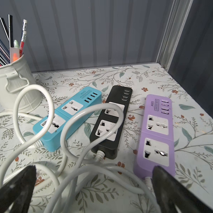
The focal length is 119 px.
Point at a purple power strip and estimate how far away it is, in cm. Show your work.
Pixel: (155, 132)
Opposite edges: (139, 136), (173, 135)
Size in the image = √((173 - 139)² + (136 - 135)²) = 34 px
Actual size ≈ 5.2 cm
Distance from the camera = focal length × actual size / size in the image = 119 × 5.2 / 34 = 18.2 cm
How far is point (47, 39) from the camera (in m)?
0.397
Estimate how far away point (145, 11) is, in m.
0.361
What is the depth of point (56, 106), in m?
0.301
